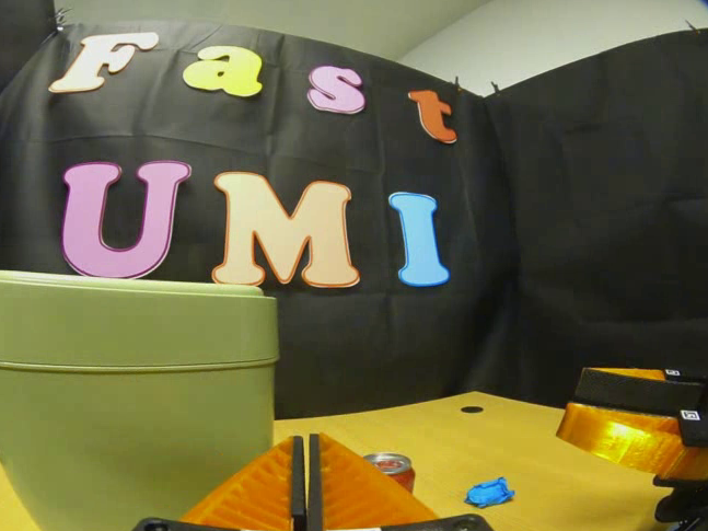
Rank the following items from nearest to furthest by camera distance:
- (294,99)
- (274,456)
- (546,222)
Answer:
(274,456) → (294,99) → (546,222)

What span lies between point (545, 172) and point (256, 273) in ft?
3.25

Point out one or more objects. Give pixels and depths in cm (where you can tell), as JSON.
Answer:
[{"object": "red pop can", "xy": [392, 469]}, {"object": "blue crumpled paper", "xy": [489, 492], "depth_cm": 32.5}, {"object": "tabletop", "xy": [552, 523]}, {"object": "green garbage bin", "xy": [119, 392], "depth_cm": 13.2}]

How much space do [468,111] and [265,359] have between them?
4.333 feet

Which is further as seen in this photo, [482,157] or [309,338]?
[482,157]

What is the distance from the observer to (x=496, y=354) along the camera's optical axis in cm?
99.2

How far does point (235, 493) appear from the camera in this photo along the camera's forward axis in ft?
0.28

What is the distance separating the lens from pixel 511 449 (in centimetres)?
46.6

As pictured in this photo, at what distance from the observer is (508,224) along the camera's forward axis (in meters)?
1.11

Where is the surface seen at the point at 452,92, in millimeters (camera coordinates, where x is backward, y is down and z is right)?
(-1166, -752, 400)

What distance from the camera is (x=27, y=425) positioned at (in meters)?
0.10

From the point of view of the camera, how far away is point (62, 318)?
0.12 m

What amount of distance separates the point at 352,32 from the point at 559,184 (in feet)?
4.97

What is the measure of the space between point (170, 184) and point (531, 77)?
1392mm

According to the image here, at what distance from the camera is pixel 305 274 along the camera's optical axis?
30.30 inches

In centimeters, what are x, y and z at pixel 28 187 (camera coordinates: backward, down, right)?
(-50.2, -21.2, -70.1)

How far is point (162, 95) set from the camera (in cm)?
68.0
